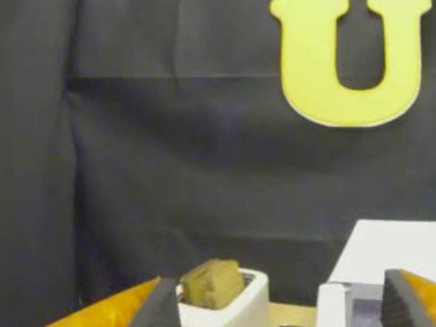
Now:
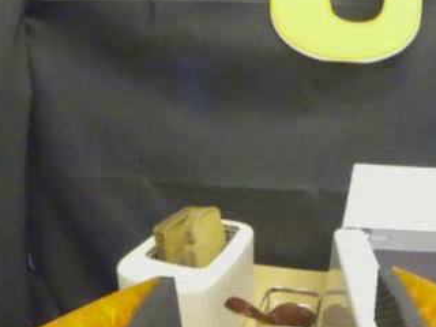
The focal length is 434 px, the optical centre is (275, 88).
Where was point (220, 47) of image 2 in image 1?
[238, 117]
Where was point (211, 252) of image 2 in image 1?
[229, 297]
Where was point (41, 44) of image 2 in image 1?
[82, 116]
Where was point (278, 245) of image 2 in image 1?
[298, 285]
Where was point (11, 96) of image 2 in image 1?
[58, 162]
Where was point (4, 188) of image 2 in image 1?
[56, 241]
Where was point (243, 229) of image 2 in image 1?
[258, 277]
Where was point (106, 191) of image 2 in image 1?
[147, 244]
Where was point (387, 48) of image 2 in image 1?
[390, 112]
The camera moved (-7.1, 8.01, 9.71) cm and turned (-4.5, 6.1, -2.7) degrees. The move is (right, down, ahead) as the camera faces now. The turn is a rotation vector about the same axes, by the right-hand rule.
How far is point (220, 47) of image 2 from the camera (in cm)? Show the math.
Match in image 1: (238, 117)
Lens distortion: too large to triangulate
Depth ~ 82.0 cm
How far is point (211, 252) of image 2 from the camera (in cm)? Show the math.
Match in image 1: (229, 297)
Lens distortion: too large to triangulate
Depth ~ 52.2 cm
